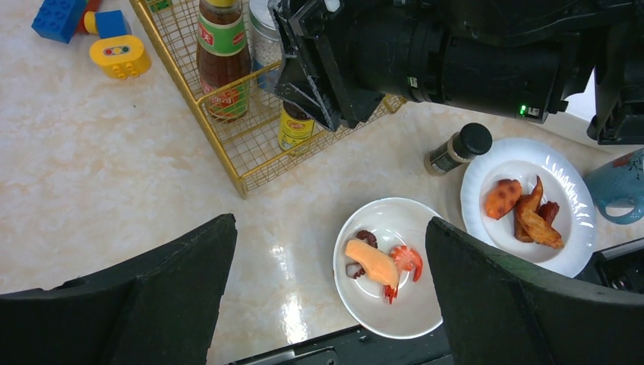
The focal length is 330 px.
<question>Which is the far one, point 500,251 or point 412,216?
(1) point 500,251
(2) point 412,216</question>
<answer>2</answer>
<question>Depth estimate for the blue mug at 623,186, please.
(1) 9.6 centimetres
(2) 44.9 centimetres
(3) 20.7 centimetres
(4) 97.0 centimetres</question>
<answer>2</answer>
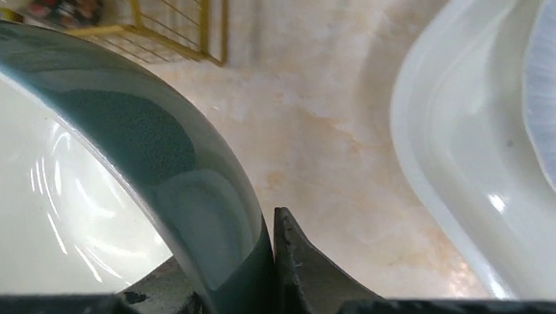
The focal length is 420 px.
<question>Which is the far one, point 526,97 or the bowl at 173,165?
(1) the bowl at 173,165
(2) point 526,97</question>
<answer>2</answer>
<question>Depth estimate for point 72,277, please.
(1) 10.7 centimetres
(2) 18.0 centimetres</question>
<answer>2</answer>
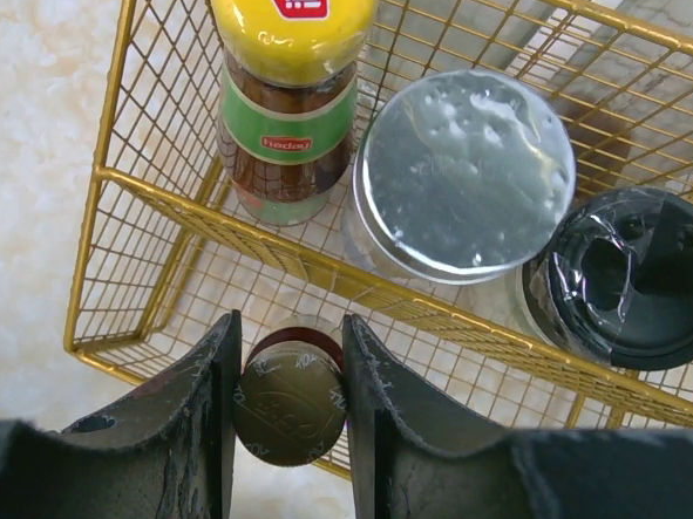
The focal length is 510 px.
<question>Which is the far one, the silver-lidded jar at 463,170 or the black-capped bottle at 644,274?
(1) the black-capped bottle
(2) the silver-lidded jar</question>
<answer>1</answer>
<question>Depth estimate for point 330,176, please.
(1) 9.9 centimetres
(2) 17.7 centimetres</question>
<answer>2</answer>
